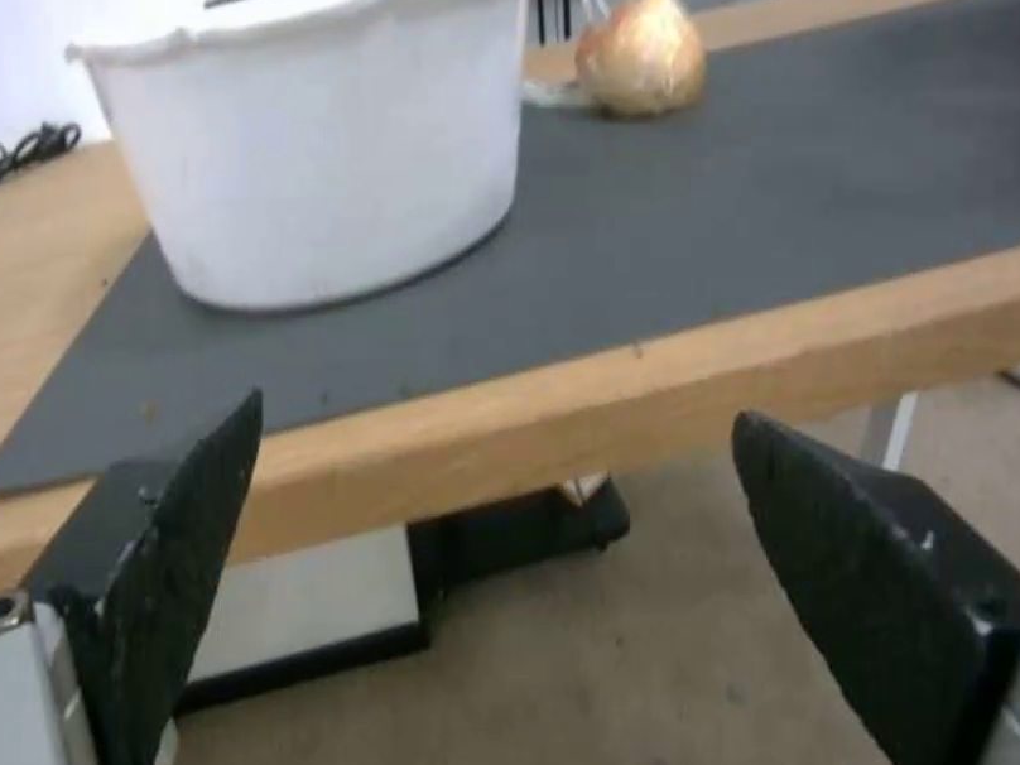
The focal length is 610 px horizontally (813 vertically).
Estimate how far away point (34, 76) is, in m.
0.72
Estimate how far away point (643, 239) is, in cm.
27.6
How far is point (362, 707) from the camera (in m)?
1.09
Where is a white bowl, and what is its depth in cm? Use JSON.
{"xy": [320, 134], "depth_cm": 23.0}
